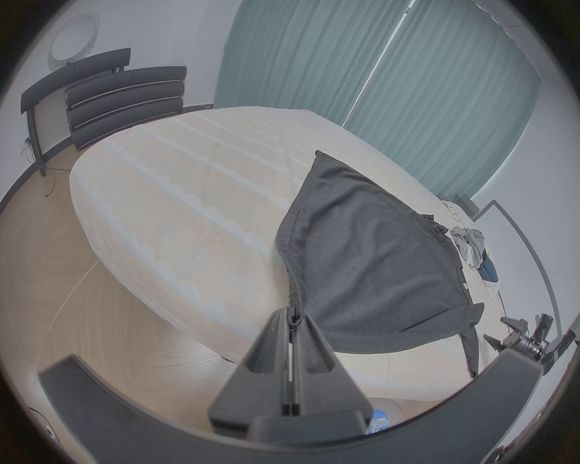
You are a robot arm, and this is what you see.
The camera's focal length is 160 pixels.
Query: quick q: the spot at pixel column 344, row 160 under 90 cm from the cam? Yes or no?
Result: Yes.
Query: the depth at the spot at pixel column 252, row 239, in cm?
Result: ~16.2 cm.
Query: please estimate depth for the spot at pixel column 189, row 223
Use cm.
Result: ~14.5 cm.
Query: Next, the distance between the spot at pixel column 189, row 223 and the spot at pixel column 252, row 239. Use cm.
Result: ~6.9 cm.
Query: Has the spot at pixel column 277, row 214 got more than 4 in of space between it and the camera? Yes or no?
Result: Yes.
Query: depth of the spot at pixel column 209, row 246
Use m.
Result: ~0.140 m.
